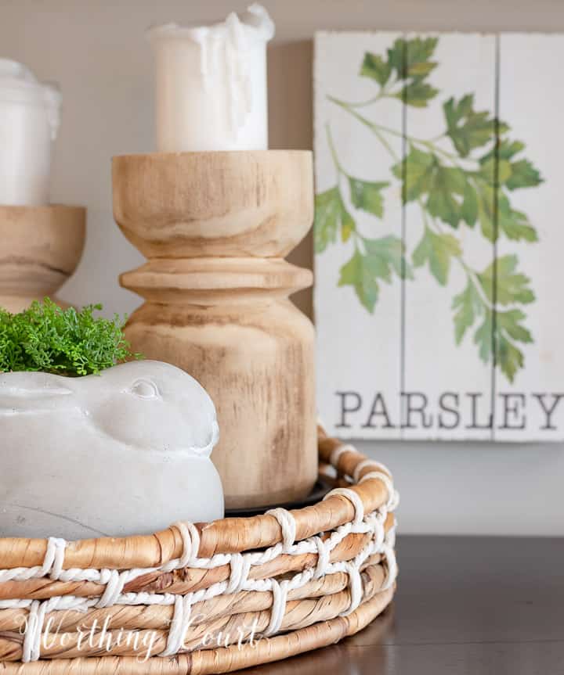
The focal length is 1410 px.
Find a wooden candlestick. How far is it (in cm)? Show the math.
Position in the image: (229, 301)
Endpoints: (191, 154), (279, 501)
Apparent size = √((279 − 191)² + (501 − 154)²) = 358 px
True size ≈ 24.0 cm
Distance = focal length × true size / apparent size = 1410 × 24.0 / 358 = 94.5 cm
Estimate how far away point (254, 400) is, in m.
0.947
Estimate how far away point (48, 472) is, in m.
0.806
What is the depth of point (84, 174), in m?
1.221
